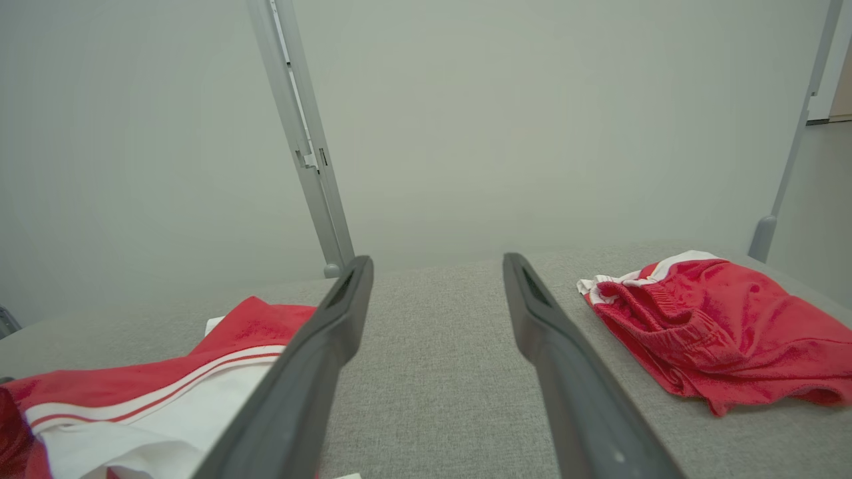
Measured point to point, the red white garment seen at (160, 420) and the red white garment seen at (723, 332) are 36.9 centimeters apart.
